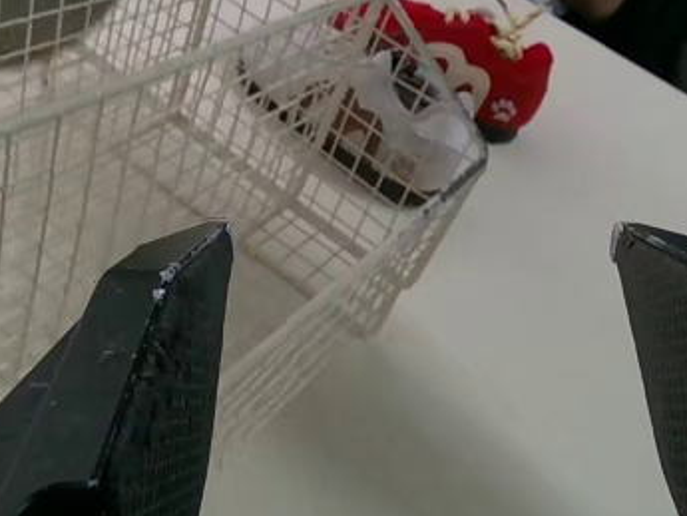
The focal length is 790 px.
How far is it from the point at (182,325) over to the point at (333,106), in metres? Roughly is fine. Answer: The distance is about 0.34 m.
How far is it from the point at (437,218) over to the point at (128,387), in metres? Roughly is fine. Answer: The distance is about 0.24 m.
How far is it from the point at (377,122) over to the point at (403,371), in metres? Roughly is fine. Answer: The distance is about 0.13 m.
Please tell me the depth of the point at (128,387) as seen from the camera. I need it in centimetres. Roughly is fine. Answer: Maybe 6 cm.
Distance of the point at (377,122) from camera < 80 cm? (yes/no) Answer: Yes
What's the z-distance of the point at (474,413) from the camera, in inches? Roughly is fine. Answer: Its depth is about 14 in.
